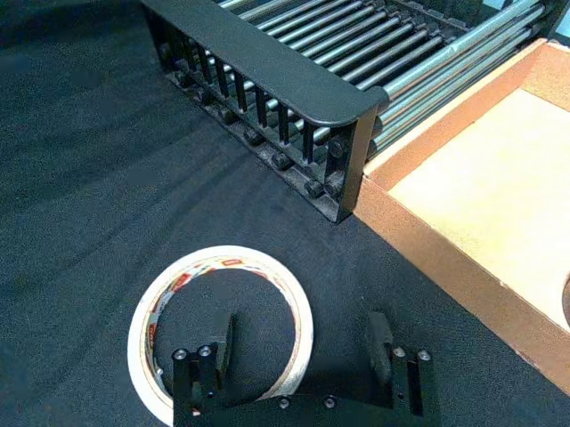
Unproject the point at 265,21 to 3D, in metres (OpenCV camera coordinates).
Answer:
(-0.020, -0.189, 0.334)

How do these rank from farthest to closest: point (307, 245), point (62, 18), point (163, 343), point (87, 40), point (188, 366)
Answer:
point (62, 18), point (87, 40), point (307, 245), point (163, 343), point (188, 366)

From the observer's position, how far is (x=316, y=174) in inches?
8.28

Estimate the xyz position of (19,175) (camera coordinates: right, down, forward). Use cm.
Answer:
(-19.3, -3.1, 25.0)

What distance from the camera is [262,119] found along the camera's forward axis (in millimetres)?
232

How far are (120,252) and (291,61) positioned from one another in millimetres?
147

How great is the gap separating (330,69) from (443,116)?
11.5cm

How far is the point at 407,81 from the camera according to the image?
0.568ft

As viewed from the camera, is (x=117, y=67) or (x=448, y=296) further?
(x=117, y=67)

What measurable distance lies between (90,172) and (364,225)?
0.195m

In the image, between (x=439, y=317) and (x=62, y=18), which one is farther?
(x=62, y=18)

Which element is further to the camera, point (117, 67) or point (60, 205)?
point (117, 67)

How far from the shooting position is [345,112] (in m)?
0.145

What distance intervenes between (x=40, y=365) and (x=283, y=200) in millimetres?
159

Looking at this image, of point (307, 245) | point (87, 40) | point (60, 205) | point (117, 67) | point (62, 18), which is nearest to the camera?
point (307, 245)

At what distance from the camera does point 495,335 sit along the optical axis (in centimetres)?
17.5

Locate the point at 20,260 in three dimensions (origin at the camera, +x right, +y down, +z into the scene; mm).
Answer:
(-162, 25, 211)

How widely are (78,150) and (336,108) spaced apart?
21.3 centimetres

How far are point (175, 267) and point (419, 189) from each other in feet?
0.520

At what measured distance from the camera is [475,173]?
0.234 meters

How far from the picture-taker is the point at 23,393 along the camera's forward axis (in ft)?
0.551

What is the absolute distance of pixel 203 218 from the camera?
22.3 cm

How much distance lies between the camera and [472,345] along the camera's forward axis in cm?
17.3
